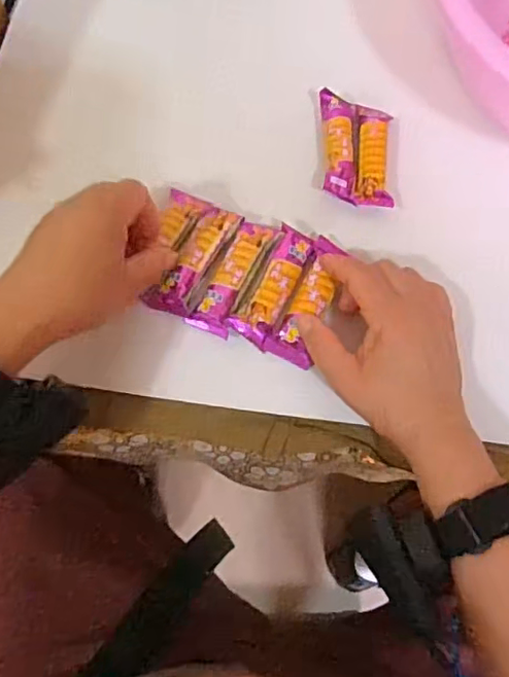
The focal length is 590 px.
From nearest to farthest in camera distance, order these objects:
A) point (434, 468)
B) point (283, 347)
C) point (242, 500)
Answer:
point (434, 468)
point (283, 347)
point (242, 500)

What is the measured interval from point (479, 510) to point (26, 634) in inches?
12.62

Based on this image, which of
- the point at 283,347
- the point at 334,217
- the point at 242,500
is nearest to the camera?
the point at 283,347

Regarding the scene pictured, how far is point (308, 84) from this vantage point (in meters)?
0.470

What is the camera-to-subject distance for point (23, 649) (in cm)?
43.5

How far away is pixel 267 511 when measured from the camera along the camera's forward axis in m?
0.862

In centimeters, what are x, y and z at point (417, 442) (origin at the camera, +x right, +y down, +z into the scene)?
(9.6, 6.1, 34.5)

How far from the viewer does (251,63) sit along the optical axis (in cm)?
47.5

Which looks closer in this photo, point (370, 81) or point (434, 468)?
point (434, 468)

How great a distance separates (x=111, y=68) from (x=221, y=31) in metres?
0.095

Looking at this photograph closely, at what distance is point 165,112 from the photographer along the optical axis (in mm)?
470

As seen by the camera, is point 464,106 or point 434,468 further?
point 464,106

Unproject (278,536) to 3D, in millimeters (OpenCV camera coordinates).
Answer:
(37, 279, 858)

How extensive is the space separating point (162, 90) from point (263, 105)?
0.268 feet

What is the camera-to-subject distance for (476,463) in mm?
339

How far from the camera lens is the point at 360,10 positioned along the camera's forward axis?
1.570 ft

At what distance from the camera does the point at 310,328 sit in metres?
0.382

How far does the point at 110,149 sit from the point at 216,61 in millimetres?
115

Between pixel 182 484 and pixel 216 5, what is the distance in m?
0.618

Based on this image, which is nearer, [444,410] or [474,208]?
[444,410]

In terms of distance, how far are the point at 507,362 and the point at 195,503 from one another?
0.559 meters

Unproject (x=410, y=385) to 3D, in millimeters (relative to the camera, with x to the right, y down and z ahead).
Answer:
(94, 28, 348)

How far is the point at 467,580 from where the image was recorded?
0.319m
